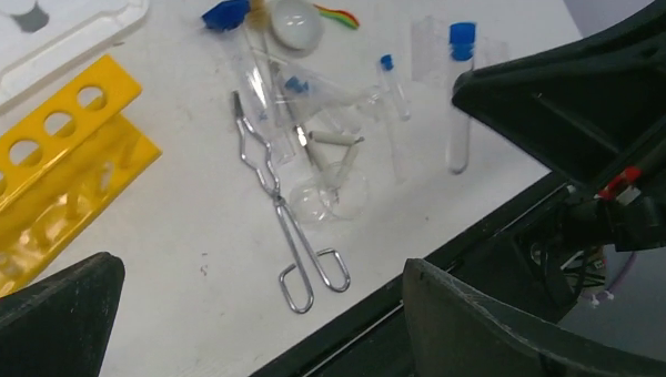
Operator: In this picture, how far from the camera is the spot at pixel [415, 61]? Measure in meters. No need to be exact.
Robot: Its depth is about 0.65 m.
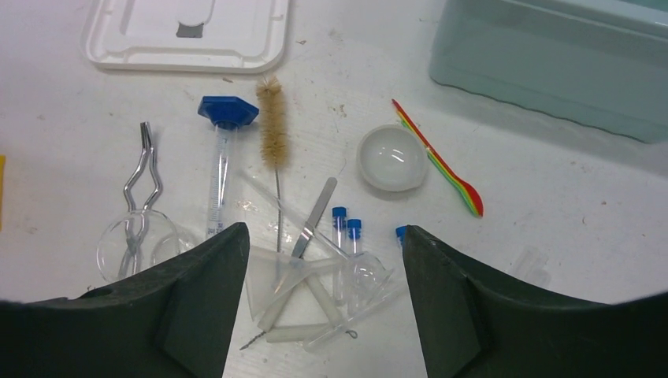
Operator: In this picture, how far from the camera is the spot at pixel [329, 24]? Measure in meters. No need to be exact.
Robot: Its depth is about 0.39 m.
